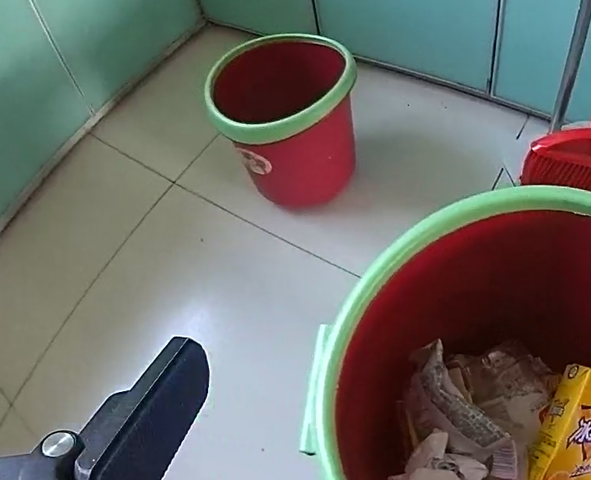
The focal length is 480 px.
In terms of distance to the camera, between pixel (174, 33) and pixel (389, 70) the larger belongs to pixel (174, 33).
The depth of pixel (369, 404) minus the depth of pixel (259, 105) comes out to -23 inches.
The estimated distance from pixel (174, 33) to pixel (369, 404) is 48 inches.
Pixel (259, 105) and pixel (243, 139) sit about 8 inches from each other.
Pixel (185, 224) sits 37 inches from the camera.
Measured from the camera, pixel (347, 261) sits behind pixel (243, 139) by 5 inches.
